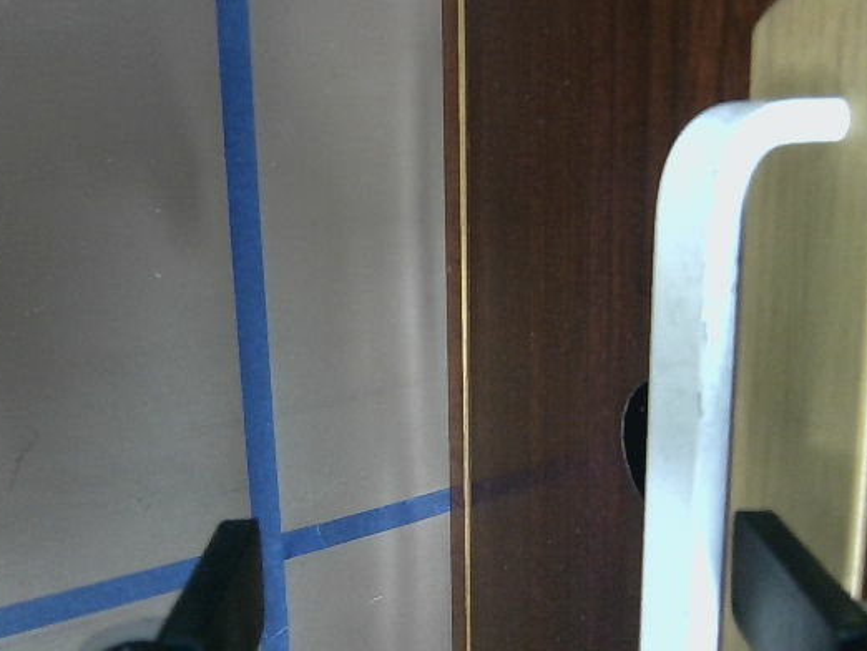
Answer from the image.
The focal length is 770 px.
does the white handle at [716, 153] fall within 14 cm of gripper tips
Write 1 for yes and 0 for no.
1
